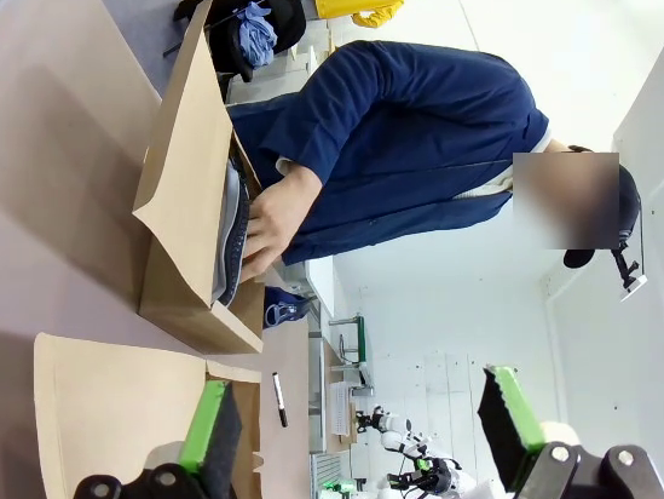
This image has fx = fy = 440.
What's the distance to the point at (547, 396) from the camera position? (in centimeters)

It's about 353.7 centimeters away.

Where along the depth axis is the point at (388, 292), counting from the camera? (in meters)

That's 4.128 meters.

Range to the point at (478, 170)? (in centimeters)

The depth is 75.6 centimeters.

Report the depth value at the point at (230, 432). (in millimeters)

Approximately 119 millimeters.

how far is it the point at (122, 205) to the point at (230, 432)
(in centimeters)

My estimate is 36.6 centimeters.

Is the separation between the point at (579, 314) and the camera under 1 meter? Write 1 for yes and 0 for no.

0

